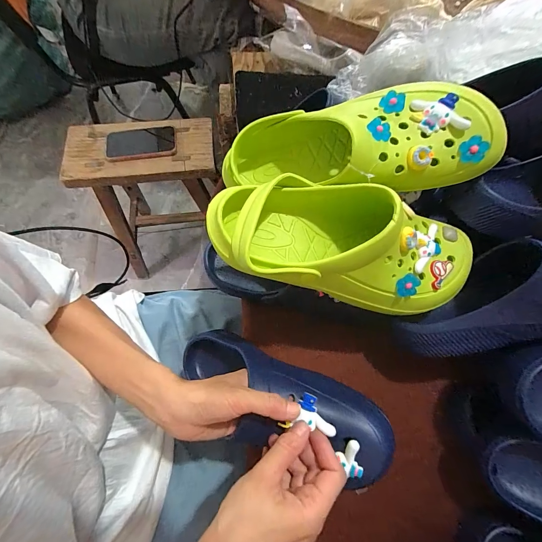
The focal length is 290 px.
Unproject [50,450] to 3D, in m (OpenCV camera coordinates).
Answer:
(-0.190, 0.155, 0.251)

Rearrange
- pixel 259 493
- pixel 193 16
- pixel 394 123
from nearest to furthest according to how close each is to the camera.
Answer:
pixel 259 493, pixel 394 123, pixel 193 16

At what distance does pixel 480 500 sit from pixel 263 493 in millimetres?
285

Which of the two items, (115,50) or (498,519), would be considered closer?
(498,519)

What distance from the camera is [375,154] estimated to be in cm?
27.7

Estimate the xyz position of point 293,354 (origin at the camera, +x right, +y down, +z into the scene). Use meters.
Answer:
(0.030, 0.114, 0.399)

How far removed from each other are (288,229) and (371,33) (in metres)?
0.419

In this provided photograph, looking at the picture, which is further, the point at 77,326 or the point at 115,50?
the point at 115,50

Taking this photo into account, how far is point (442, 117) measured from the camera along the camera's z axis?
0.930 feet

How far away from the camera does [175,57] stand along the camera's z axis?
2.797ft

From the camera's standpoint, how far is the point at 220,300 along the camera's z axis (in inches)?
21.37

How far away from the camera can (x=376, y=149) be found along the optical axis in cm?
27.9

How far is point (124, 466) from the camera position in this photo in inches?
14.41

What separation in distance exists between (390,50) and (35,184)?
1.481 m

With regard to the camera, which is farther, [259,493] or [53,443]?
[53,443]

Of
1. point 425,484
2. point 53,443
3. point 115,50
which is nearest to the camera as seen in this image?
point 53,443

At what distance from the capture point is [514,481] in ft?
1.008

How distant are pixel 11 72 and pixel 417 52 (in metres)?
1.774

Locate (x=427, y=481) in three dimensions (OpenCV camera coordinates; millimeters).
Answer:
(196, 264, 363)

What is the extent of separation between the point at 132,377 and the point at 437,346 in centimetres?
32.5

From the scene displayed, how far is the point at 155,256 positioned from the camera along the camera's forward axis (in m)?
1.175

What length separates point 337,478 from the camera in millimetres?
244

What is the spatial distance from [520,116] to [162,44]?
0.860 metres
